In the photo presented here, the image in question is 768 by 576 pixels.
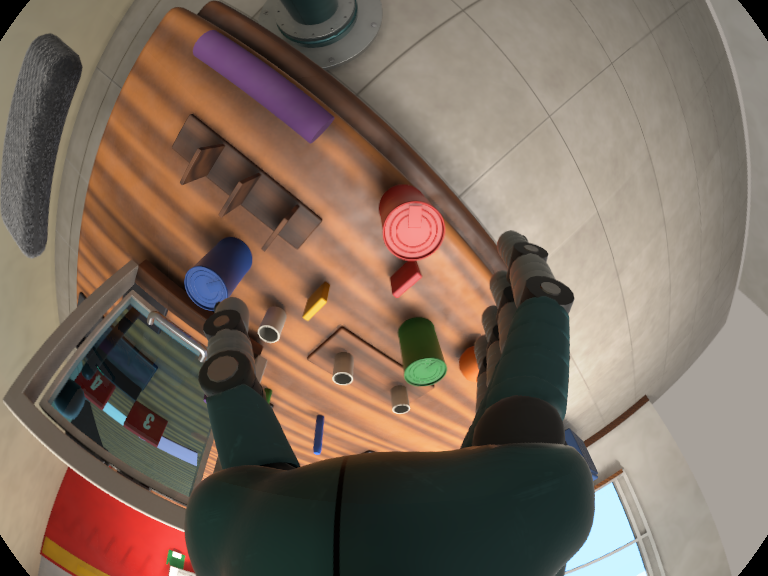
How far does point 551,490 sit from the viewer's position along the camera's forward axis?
0.03 meters

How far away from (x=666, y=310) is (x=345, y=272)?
308.5 cm

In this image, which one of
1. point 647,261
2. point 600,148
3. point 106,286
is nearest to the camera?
point 106,286

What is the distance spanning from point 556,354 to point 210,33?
436mm

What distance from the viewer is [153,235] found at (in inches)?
13.91

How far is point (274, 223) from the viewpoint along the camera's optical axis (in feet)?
1.18

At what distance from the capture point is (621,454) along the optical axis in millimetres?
2426

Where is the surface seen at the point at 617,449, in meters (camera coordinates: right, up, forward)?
(3.474, -2.403, 2.528)

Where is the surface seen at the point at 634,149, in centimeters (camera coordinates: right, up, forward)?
(141.5, 78.2, 94.9)

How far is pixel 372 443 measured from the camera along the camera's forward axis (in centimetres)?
71.4

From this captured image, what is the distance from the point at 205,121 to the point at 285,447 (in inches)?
16.18

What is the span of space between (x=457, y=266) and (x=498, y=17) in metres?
1.17

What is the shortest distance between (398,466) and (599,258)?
1.84m

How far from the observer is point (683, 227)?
120.3cm

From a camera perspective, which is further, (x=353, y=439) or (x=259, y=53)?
(x=353, y=439)

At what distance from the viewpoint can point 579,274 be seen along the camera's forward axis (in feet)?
4.48

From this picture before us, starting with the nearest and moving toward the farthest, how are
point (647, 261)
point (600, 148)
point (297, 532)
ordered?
point (297, 532) → point (600, 148) → point (647, 261)

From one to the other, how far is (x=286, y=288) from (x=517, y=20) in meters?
1.37

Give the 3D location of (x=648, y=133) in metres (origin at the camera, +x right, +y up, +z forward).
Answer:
(1.548, 0.904, 0.883)

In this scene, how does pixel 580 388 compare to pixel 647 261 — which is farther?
pixel 580 388

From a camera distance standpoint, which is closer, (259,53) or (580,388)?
(259,53)

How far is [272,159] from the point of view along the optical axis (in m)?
0.32

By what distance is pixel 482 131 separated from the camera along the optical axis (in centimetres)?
96.1
